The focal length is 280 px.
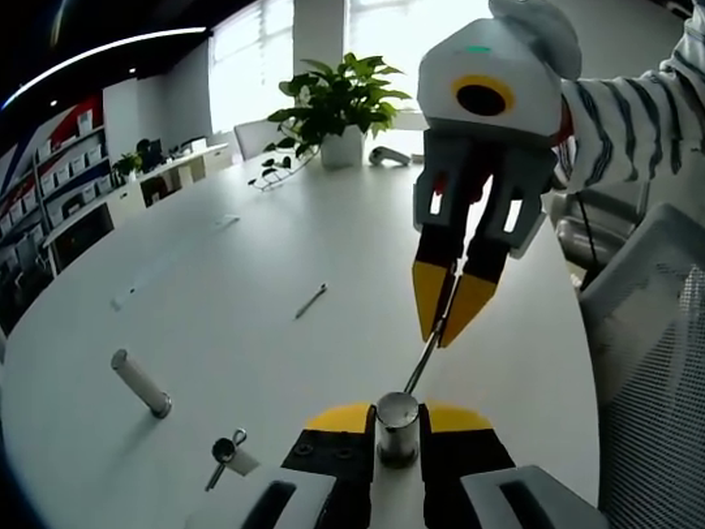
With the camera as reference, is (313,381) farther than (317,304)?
No

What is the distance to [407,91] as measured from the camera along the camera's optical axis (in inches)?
82.82

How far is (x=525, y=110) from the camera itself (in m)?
0.09

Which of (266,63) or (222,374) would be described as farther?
(266,63)

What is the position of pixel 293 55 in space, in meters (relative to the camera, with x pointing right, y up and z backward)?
(-0.712, 2.219, -2.268)

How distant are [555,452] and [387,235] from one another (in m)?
0.34

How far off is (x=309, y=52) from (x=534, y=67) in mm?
3015

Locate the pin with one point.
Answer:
(424, 360)

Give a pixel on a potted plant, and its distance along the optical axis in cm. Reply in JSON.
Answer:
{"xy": [342, 100], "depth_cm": 68.5}

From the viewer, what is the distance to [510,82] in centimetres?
8.6

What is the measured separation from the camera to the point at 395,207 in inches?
19.04

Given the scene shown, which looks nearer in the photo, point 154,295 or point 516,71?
point 516,71

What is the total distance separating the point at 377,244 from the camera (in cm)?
37.4

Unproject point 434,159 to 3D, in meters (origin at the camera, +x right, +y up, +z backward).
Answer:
(0.047, 0.064, -0.152)

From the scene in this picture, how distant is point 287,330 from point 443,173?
7.53 inches

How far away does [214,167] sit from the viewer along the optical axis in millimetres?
2794

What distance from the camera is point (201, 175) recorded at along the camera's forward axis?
110.64 inches

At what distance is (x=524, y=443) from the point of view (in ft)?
0.43

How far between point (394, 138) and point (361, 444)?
1.50 metres
